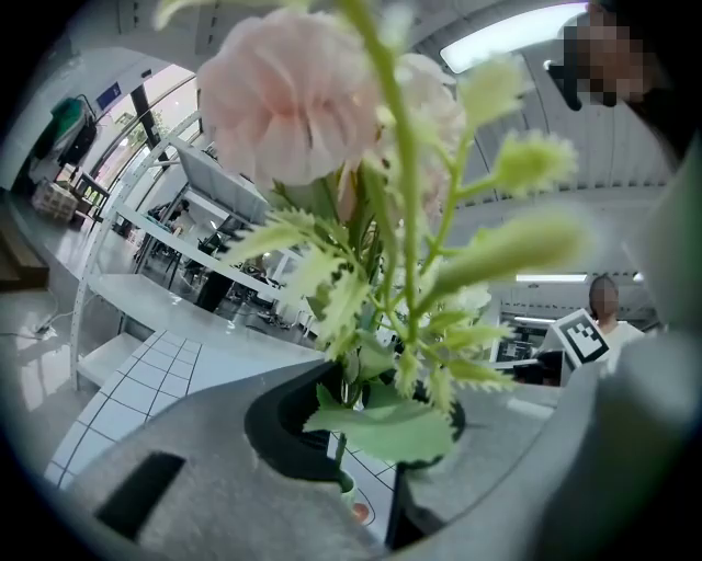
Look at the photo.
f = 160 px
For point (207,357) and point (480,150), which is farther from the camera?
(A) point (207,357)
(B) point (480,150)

(B) point (480,150)

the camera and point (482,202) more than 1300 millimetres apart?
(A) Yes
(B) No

(A) Yes

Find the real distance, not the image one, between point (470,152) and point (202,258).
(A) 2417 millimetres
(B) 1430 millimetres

(A) 2417 millimetres

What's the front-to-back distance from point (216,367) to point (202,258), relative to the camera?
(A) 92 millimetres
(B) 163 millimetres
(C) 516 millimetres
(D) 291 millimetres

(D) 291 millimetres

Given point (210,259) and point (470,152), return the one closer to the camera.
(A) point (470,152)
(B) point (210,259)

(B) point (210,259)

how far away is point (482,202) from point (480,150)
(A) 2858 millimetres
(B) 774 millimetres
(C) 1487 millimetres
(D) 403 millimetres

(B) 774 millimetres

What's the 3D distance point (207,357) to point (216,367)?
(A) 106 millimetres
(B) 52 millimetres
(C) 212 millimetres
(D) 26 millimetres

(B) 52 millimetres

